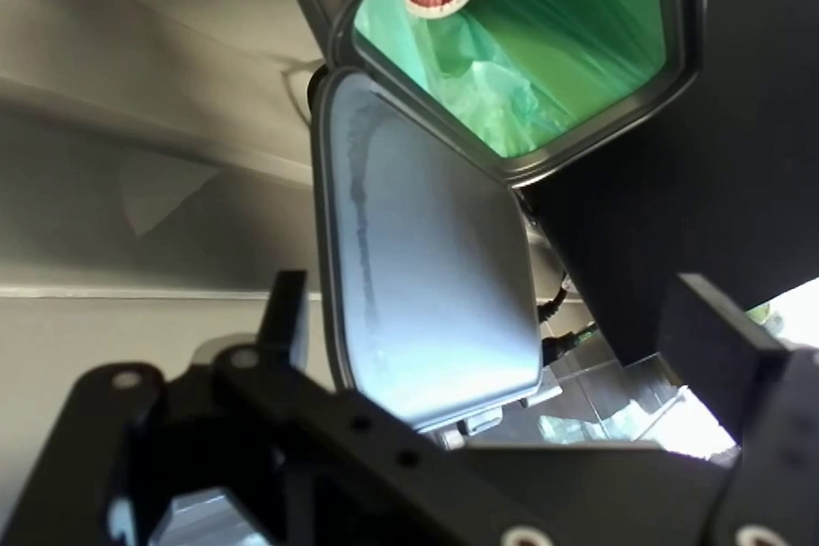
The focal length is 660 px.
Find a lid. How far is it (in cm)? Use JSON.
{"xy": [427, 277], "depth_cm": 22.8}
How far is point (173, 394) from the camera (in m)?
0.112
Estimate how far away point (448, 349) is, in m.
0.232
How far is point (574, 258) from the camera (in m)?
0.472
